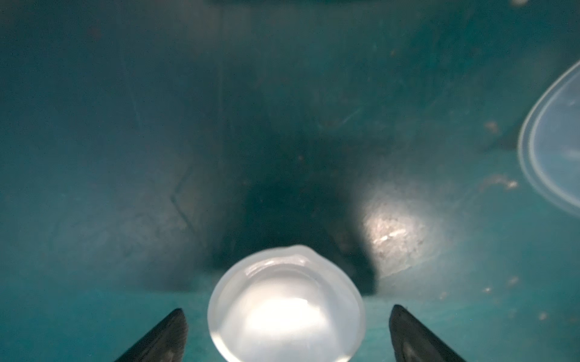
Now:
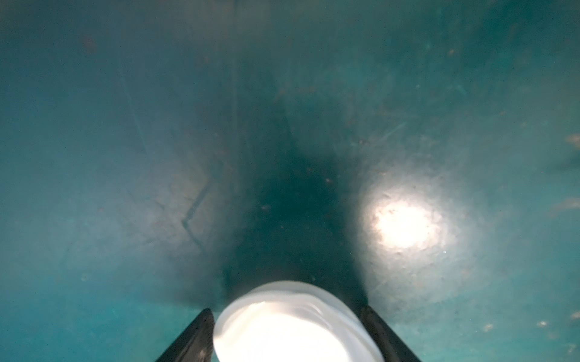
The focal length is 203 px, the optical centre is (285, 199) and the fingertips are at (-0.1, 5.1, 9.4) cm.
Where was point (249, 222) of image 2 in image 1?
[231, 196]
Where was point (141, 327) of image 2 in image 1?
[124, 308]
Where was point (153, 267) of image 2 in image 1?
[140, 242]
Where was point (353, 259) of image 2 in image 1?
[324, 231]
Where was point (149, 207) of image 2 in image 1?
[141, 182]
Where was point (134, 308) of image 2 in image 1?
[117, 288]
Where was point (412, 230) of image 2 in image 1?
[372, 203]
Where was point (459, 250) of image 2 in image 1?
[412, 221]
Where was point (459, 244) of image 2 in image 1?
[411, 216]
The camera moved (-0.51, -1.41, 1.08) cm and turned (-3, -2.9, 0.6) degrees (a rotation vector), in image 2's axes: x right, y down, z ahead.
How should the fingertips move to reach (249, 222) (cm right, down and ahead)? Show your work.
In image 1: (231, 196)
Lens distortion: small
Corrected for the turn = (231, 196) rotated by (3, 2.9, -0.6) degrees = (242, 186)
Shift in y = 186 - 222 = -36 px
Pixels from centre = 186 - 199 = -13 px
Depth = (focal length * move down - pixels from centre * move ahead) / shift = (203 * (-1.41) - (-13) * 1.08) / (-36) = (-286.23 - (-14.04)) / (-36) = -272.19 / (-36) = 7.6 cm
Right of the camera = (x - centre x) * depth / focal length = (249 - 285) * 7.6 / 203 = -1.3 cm
Down from the camera = (y - centre y) * depth / focal length = (222 - 199) * 7.6 / 203 = 0.9 cm
From the fingertips = (right, down, depth) - fingertips = (-1.3, 0.9, 7.6) - (-0.1, 5.1, 9.4) = (-1.2, -4.2, -1.8) cm
Is that point where the fingertips would close? no
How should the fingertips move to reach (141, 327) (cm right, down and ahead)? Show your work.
In image 1: (124, 308)
Lens distortion: small
Corrected for the turn = (124, 308) rotated by (3, 2.9, -0.6) degrees = (145, 293)
Shift in y = 293 - 327 = -34 px
Pixels from centre = 293 - 199 = 94 px
Depth = (focal length * move down - pixels from centre * move ahead) / shift = (203 * (-1.41) - 94 * 1.08) / (-34) = (-286.23 - 101.52) / (-34) = -387.75 / (-34) = 11.4 cm
Right of the camera: about -8.1 cm
Down from the camera: about 6.7 cm
From the fingertips = (right, down, depth) - fingertips = (-8.1, 6.7, 11.4) - (-0.1, 5.1, 9.4) = (-8.0, 1.6, 2.0) cm
Is that point where the fingertips would close? no
